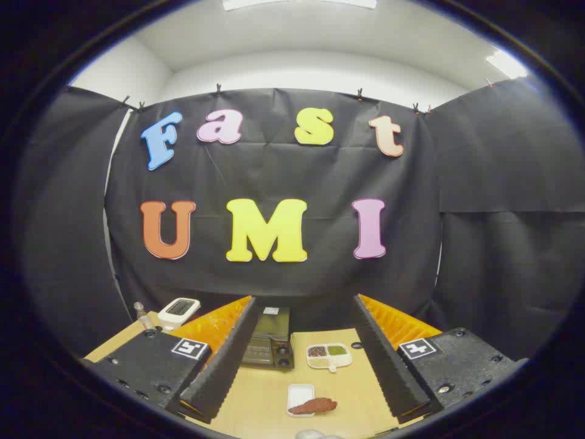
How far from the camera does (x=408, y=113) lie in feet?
2.772

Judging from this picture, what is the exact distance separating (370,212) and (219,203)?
659 millimetres

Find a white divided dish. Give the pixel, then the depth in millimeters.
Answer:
(329,356), 513 millimeters

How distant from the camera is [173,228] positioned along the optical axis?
0.786 metres

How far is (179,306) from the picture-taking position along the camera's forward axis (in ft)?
2.007

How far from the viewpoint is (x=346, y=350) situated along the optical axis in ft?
1.770

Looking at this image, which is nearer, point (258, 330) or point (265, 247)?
point (258, 330)

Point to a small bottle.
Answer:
(142, 314)

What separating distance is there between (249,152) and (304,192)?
33.1 cm

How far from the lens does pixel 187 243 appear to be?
78.7 cm

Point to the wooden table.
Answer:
(271, 396)

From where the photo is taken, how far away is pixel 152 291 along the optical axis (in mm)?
730

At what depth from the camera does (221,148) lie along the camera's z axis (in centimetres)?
82.5

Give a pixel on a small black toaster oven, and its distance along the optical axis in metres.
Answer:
[271,341], 0.420 metres

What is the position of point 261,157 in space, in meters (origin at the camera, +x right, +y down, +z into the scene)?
(-0.144, -0.320, 0.832)

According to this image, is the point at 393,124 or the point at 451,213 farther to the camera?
the point at 393,124

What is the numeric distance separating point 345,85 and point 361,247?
3.380 ft

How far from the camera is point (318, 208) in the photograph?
0.829m

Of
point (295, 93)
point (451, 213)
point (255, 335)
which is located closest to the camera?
point (255, 335)

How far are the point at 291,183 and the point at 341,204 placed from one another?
238 mm

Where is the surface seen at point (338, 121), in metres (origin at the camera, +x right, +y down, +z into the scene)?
(0.219, -0.561, 0.844)

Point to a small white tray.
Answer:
(301, 397)
